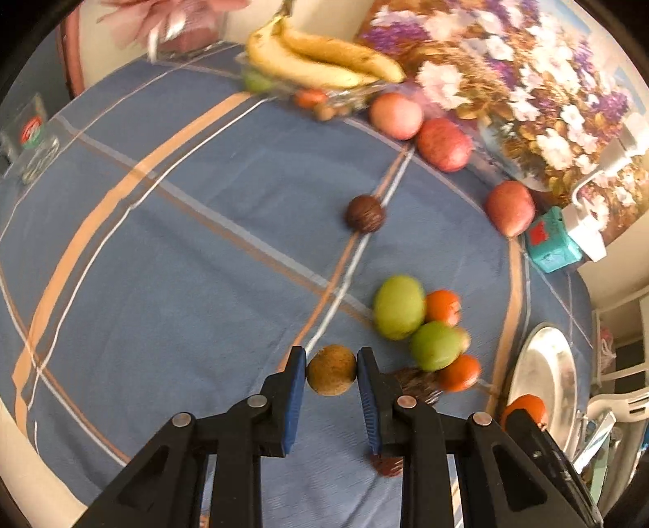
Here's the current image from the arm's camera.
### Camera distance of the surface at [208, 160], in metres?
0.212

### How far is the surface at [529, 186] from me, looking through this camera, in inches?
11.5

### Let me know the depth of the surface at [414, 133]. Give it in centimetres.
28.6

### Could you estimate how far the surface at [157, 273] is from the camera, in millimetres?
159

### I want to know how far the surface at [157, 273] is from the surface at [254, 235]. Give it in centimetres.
8.2

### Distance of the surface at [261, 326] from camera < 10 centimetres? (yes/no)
No

